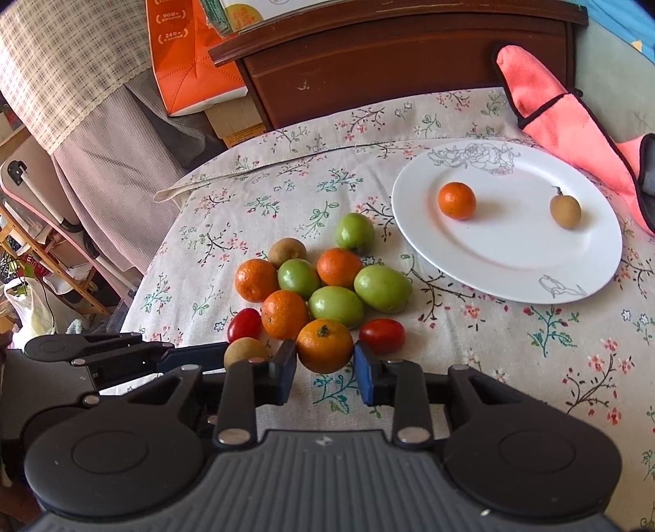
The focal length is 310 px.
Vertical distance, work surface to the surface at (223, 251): 0.0 centimeters
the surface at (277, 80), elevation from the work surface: 9.5 centimeters
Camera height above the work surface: 16.8 centimeters
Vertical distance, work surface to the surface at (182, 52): 19.4 centimeters
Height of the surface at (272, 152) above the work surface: 1.5 centimeters
